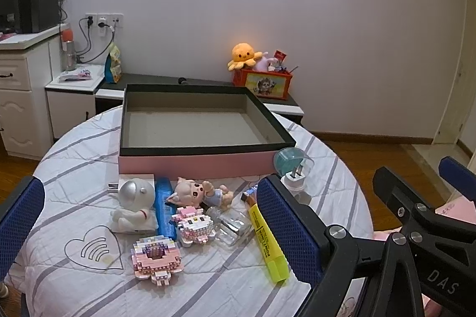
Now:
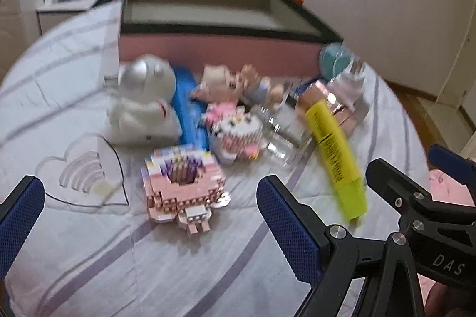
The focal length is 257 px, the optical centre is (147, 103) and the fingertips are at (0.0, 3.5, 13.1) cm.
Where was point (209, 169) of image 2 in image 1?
[171, 250]
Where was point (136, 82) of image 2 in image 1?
[129, 196]
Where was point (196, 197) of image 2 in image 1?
[161, 266]
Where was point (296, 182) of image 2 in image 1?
[234, 258]
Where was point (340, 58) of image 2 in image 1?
[290, 160]
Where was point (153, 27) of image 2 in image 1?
[143, 150]
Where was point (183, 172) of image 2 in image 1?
[156, 251]
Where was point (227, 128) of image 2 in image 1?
[186, 225]
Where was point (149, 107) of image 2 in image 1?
[136, 213]
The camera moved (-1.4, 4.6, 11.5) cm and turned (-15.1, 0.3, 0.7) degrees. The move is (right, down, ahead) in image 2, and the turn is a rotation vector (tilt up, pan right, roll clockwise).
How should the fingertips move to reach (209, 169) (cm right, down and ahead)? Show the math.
Same point in image 1: (171, 250)
Lens distortion: noticeable, but triangulation still works here
With the camera's turn undone = (171, 250) rotated by (15.1, -0.3, -0.7) degrees = (168, 170)
Parallax in x = 168 - 209 = -41 px
Pixels from centre = 168 - 147 = 21 px
Depth = (focal length * move right - pixels from centre * move ahead) / parallax = (257 * (-1.4) - 21 * 11.5) / (-41) = (-359.8 - 241.5) / (-41) = -601.3 / (-41) = 14.7 cm
Right of the camera: about 3.7 cm
Down from the camera: about 3.9 cm
From the fingertips = (right, down, depth) - fingertips = (3.7, 3.9, 14.7) - (0.0, 3.5, 13.1) = (3.7, 0.4, 1.6) cm
Would closing now pinch that exact spot? maybe
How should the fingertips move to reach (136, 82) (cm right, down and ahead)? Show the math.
Same point in image 1: (129, 196)
Lens distortion: too large to triangulate
Estimated depth: about 18.9 cm
Right of the camera = (x - centre x) * depth / focal length = (136 - 147) * 18.9 / 257 = -0.8 cm
Down from the camera = (y - centre y) * depth / focal length = (82 - 103) * 18.9 / 257 = -1.5 cm
From the fingertips = (right, down, depth) - fingertips = (-0.8, -1.5, 18.9) - (0.0, 3.5, 13.1) = (-0.8, -5.0, 5.8) cm
Would closing now pinch that exact spot? no
